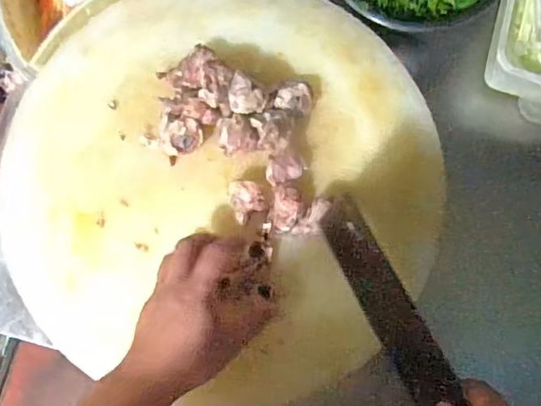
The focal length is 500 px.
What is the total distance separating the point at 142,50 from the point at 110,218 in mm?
184

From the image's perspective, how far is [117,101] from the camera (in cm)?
57.0

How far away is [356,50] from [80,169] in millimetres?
324

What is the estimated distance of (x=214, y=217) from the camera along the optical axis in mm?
549

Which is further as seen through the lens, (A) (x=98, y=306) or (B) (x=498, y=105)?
(B) (x=498, y=105)

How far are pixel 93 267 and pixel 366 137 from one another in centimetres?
32.2

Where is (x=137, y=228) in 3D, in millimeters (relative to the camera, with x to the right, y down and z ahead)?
(-140, 29, 556)

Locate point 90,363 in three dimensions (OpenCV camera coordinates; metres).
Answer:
(-0.181, 0.164, 0.518)

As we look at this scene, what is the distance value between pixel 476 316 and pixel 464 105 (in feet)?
0.949

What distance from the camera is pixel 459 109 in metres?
0.640

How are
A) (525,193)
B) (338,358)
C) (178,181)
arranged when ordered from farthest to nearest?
(525,193) → (178,181) → (338,358)

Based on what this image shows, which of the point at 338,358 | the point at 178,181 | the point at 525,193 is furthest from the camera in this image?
the point at 525,193

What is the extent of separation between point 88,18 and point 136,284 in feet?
0.952

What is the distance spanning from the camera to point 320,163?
21.26 inches

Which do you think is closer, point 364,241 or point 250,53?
point 364,241

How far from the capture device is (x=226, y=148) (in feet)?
1.750

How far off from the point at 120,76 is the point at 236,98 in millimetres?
147

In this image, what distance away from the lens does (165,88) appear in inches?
22.38

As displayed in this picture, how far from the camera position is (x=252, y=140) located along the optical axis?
1.742 ft

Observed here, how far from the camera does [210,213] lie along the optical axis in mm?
553

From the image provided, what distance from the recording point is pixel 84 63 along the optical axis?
578 millimetres

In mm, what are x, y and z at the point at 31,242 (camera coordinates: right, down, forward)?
(-246, 44, 551)
